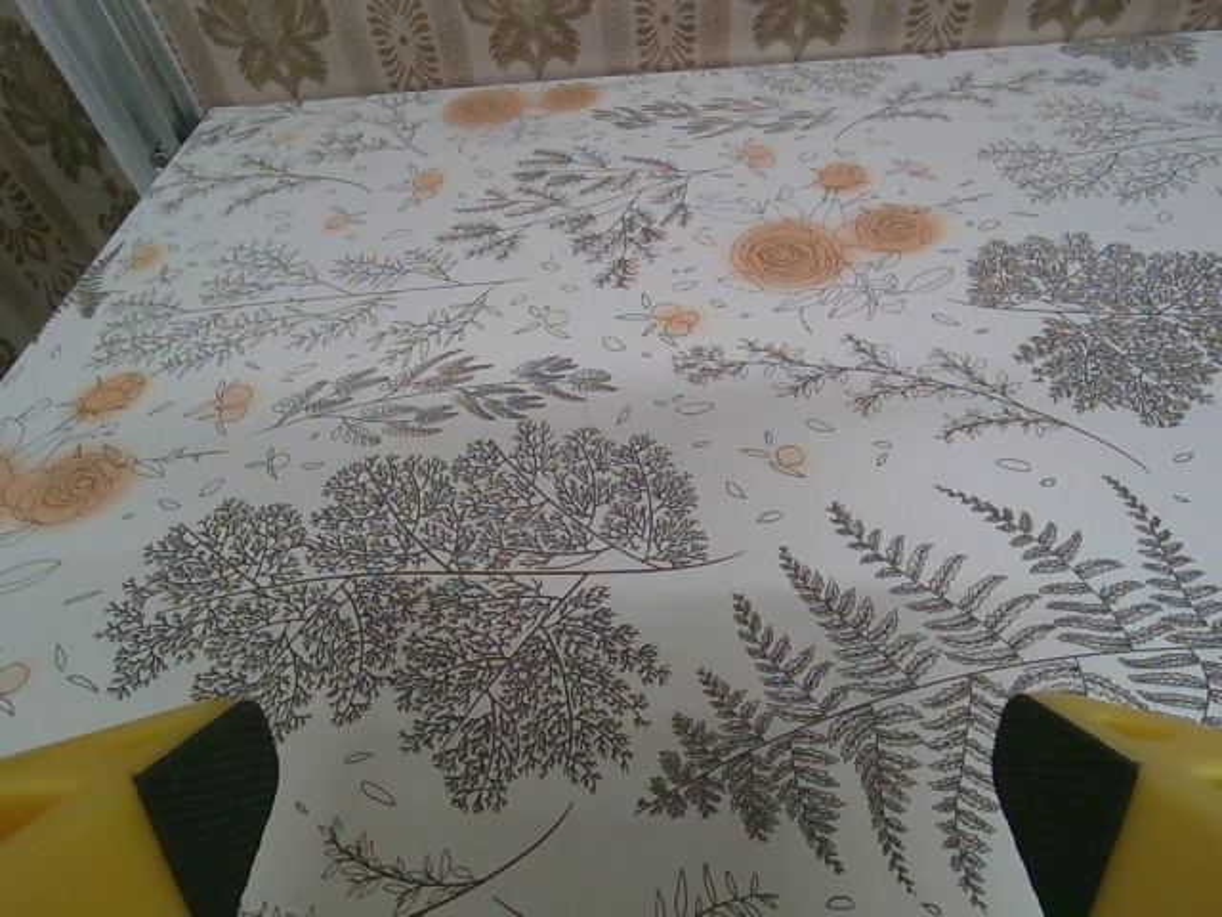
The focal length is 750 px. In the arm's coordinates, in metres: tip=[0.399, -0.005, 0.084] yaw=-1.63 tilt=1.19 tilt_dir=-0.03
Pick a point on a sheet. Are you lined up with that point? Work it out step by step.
Sheet: at (634, 459)
Spot straight below the gripper: (656, 871)
Offset right in the picture ≈ -0.002 m
Offset up in the picture ≈ 0.105 m
Picture right, in the arm's axes = (cos(yaw), sin(yaw)) = (cos(-1.63), sin(-1.63)) = (-0.059, -0.998)
Picture up, in the arm's axes = (-sin(yaw), cos(yaw)) = (0.998, -0.059)
Move = offset right × picture right + offset up × picture up = -0.002 × (-0.059, -0.998) + 0.105 × (0.998, -0.059) = (0.105, -0.004) m
Target = tip + move = (0.399, -0.005) + (0.105, -0.004) = (0.504, -0.009) m
Distance to move = √(0.105² + (-0.004)²) = 0.105 m
Lined up (within 0.02 m)? 0.105 ≥ 0.02, so no
